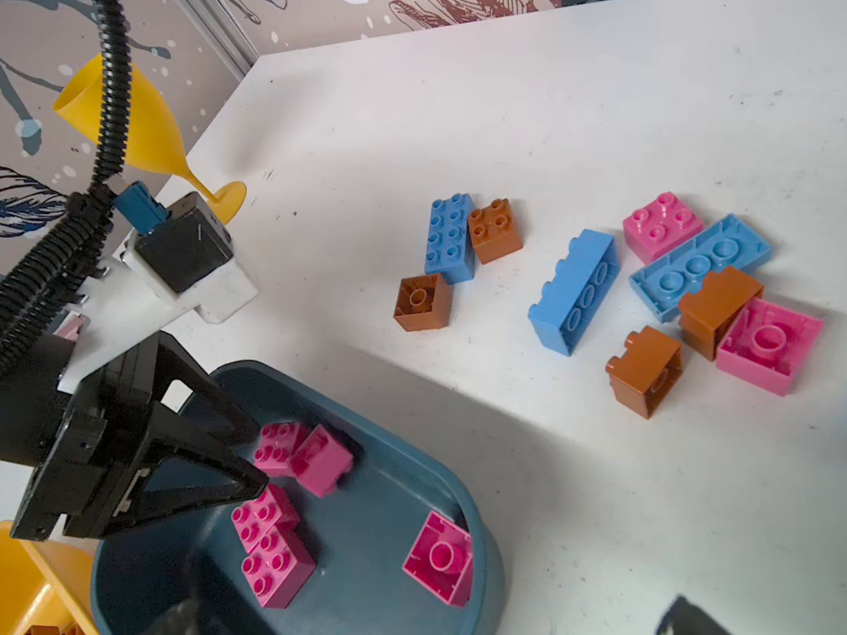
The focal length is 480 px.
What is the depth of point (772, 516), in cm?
20.9
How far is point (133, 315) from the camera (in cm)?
20.1
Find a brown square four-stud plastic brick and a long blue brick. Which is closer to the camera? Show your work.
Brown square four-stud plastic brick: at (425, 293), depth ≈ 33.6 cm
Long blue brick: at (585, 272), depth ≈ 27.0 cm
Depths: 27.0 < 33.6
Closer: long blue brick
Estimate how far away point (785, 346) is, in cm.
22.0
